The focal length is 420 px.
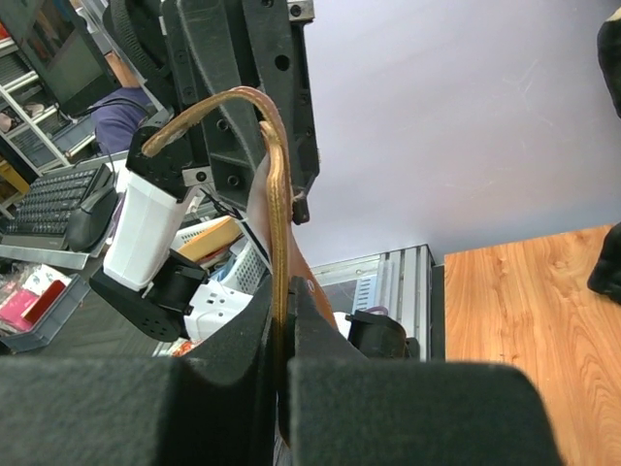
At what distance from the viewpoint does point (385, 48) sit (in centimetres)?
57.1

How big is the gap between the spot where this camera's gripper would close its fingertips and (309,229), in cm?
65.8

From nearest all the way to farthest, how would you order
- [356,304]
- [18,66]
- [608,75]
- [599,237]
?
[608,75] → [599,237] → [356,304] → [18,66]

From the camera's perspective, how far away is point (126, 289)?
461 millimetres

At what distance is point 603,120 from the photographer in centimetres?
56.7

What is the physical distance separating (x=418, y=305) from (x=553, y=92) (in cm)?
35.8

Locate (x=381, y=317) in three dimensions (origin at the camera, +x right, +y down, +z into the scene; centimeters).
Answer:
(8.3, 9.9, 49.0)

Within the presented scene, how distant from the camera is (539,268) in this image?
0.62 m

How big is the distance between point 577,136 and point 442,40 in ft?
0.78

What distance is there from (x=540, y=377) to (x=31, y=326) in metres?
3.57

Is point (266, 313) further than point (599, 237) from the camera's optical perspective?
No

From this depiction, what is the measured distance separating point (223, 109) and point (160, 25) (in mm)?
72

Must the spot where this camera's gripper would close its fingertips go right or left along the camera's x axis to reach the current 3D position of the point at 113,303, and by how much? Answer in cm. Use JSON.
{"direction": "left", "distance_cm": 21.9}

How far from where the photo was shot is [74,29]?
0.49 m

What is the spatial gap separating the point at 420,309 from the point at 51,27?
2.158 ft

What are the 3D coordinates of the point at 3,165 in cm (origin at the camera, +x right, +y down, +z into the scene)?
(-300.9, -66.0, 400.8)

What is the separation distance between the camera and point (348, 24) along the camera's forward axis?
0.56 metres

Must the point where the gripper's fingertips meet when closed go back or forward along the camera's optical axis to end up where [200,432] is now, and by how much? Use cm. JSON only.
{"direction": "back", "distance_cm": 10.4}

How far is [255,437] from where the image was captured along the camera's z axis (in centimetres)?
6.8

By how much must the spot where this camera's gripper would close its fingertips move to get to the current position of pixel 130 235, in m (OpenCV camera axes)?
(-0.175, -0.016, 0.271)

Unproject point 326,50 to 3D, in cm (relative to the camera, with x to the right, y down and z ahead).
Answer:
(2.3, -25.8, 59.0)

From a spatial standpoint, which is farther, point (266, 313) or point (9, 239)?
point (9, 239)

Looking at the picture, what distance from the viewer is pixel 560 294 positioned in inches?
22.42

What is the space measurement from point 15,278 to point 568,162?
3936mm

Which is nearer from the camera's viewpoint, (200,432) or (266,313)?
(200,432)

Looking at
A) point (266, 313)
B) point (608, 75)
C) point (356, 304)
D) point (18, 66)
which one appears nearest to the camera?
point (266, 313)

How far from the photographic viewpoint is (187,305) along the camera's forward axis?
1.547 ft
